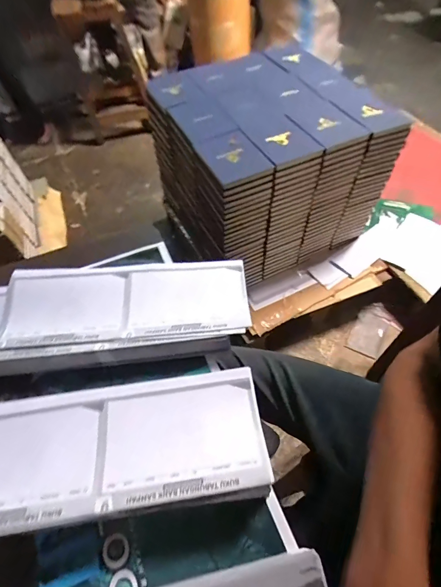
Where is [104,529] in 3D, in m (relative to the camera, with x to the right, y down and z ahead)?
(-0.110, 0.225, 0.303)

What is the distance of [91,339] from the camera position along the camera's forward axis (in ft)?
1.283

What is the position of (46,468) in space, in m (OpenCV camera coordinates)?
(-0.163, 0.164, 0.303)

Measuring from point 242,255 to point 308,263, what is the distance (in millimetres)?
317

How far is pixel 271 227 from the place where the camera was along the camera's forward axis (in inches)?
41.87

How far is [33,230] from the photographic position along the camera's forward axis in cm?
150.7

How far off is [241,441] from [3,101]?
272.1 cm

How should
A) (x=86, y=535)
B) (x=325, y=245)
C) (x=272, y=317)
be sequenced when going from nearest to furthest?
(x=86, y=535) < (x=272, y=317) < (x=325, y=245)

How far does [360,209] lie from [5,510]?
1.269 meters

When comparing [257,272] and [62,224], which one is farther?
[62,224]

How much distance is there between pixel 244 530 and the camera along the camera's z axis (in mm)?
297

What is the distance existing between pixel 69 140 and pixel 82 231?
1.043m

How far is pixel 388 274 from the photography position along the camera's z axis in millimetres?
1247

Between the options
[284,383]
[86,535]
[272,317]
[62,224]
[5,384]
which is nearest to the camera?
[86,535]

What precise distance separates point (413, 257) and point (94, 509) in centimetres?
145.8

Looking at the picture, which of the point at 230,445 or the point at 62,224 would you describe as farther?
the point at 62,224

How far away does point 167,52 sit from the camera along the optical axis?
2282 millimetres

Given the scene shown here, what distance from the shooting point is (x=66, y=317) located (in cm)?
41.7

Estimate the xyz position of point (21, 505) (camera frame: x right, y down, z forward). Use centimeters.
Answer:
(-17.3, 18.6, 28.1)

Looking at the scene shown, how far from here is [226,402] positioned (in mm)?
332

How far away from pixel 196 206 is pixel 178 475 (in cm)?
99.6

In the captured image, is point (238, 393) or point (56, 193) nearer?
point (238, 393)

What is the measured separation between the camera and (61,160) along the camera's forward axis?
2.130 meters
